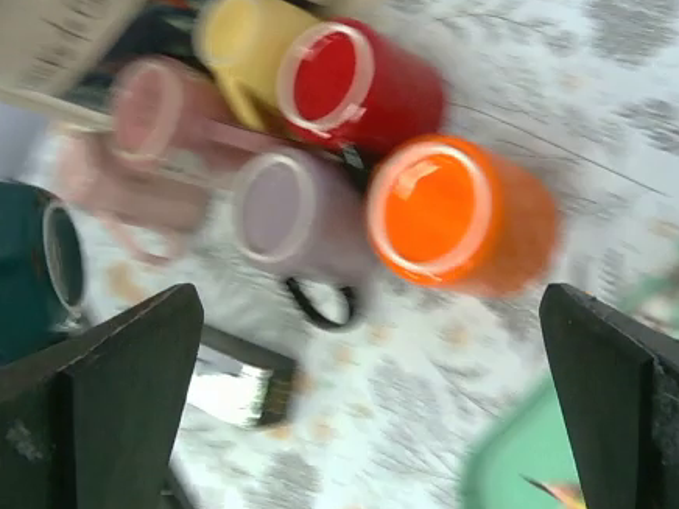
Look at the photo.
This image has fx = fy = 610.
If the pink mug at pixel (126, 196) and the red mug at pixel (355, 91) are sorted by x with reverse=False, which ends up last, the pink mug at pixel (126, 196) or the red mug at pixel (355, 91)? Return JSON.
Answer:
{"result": "the red mug"}
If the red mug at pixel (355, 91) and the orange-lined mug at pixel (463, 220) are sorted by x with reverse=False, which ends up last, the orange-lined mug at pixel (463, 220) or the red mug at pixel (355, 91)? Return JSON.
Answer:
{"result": "the orange-lined mug"}
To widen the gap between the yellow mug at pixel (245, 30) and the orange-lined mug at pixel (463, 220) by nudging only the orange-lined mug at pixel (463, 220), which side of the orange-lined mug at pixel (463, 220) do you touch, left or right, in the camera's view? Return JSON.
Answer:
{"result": "left"}
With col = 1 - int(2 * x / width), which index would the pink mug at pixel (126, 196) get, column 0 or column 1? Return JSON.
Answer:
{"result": "column 1"}
